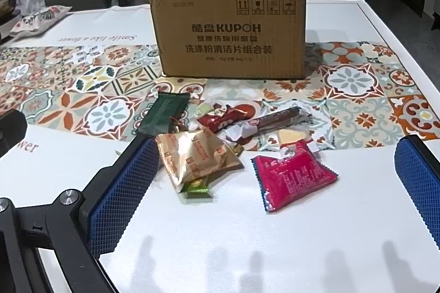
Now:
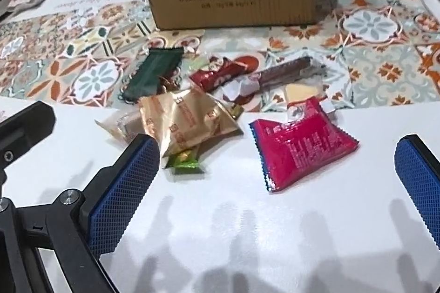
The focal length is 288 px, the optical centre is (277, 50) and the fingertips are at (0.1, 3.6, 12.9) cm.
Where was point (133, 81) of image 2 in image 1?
[145, 120]
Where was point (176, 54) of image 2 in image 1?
[183, 99]
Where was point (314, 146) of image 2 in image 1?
[302, 176]
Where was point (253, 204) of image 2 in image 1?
[253, 222]
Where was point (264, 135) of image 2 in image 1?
[263, 167]
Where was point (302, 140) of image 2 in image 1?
[293, 172]
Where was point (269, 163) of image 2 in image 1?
[267, 189]
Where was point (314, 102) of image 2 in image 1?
[302, 143]
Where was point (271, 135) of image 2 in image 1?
[269, 168]
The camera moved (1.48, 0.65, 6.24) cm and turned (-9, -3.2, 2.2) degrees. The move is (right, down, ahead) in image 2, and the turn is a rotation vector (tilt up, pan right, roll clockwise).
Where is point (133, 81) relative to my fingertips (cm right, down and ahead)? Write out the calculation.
In image 1: (145, 120)
Lens distortion: large, but it mostly cancels out here
Corrected for the turn = (145, 120) rotated by (9, 3.2, -2.2) degrees = (169, 77)
Disparity in x = 169 - 133 = 36 px
Pixels from centre = 169 - 277 = -108 px
Depth = (focal length * move right - pixels from centre * move ahead) / disparity = (288 * 1.48 - (-108) * 6.24) / 36 = (426.24 - (-673.92)) / 36 = 1100.16 / 36 = 30.6 cm
Right of the camera ~ -16.9 cm
Down from the camera ~ 3.6 cm
Offset = (right, down, depth) - fingertips = (-16.9, 3.6, 30.6) - (0.1, 3.6, 12.9) = (-17.0, 0.0, 17.7) cm
Between the fingers? no
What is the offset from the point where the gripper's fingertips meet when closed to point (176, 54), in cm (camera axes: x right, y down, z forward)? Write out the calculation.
In image 1: (183, 99)
Lens distortion: small
Corrected for the turn = (183, 99) rotated by (9, 3.2, -2.2) degrees = (203, 56)
Disparity in x = 203 - 176 = 27 px
Pixels from centre = 203 - 277 = -74 px
Depth = (focal length * move right - pixels from centre * move ahead) / disparity = (288 * 1.48 - (-74) * 6.24) / 27 = (426.24 - (-461.76)) / 27 = 888 / 27 = 32.9 cm
Right of the camera ~ -12.1 cm
Down from the camera ~ 0.4 cm
Offset = (right, down, depth) - fingertips = (-12.1, 0.4, 32.9) - (0.1, 3.6, 12.9) = (-12.2, -3.2, 20.0) cm
Between the fingers? no
